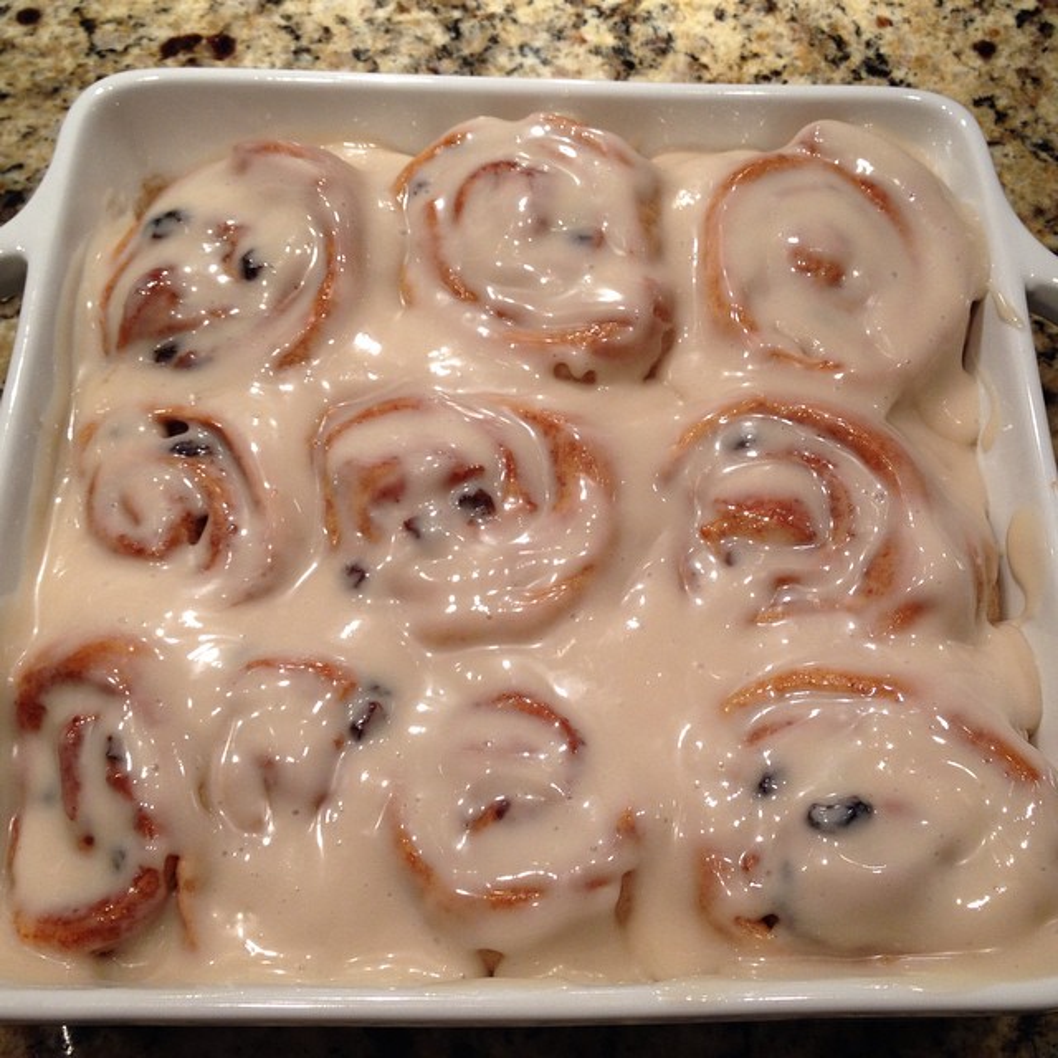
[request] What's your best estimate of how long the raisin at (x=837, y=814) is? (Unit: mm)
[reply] 13 mm
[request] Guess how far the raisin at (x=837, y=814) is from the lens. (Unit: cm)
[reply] 35.1 cm
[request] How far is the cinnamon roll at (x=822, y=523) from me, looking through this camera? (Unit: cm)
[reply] 38.4 cm
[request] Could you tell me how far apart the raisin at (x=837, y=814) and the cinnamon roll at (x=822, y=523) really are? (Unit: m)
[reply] 0.068 m
